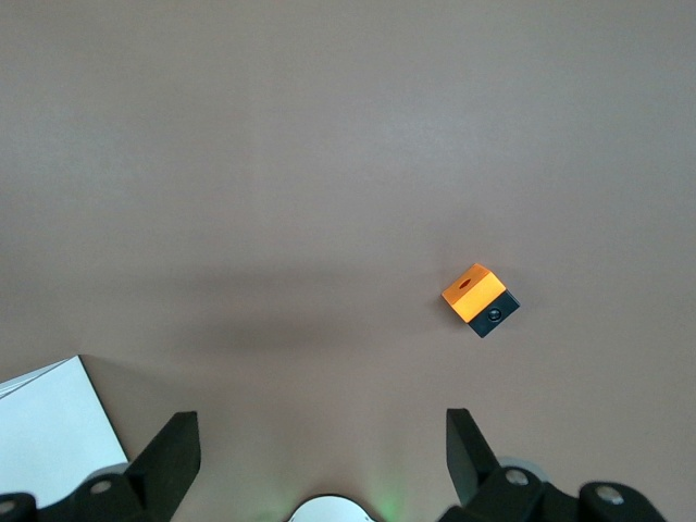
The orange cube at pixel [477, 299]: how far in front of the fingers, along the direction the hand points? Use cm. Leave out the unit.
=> 40.4
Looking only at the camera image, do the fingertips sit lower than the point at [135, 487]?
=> no
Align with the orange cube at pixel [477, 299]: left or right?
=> right
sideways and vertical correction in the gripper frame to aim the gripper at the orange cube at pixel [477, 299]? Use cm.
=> right 18.7, down 3.8
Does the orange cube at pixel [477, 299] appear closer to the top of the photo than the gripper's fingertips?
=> yes
